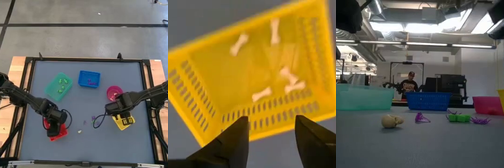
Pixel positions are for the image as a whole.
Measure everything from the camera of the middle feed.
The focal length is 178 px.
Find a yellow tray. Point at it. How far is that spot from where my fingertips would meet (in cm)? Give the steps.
Where the fingertips would meet: pixel (273, 127), depth ~ 10.9 cm
Yellow tray: pixel (179, 70), depth ~ 18.1 cm
Forward = object depth - fingertip depth = 18.1 - 10.9 = 7.2 cm
Right of the fingertips ~ -8.9 cm
Down from the fingertips ~ -4.6 cm
Total distance = sqrt(forward**2 + right**2 + down**2) = sqrt(7.2**2 + (-8.9)**2 + (-4.6)**2) = 12.3 cm
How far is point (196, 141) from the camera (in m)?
0.26
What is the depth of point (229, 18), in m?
0.18
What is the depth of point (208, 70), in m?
0.21
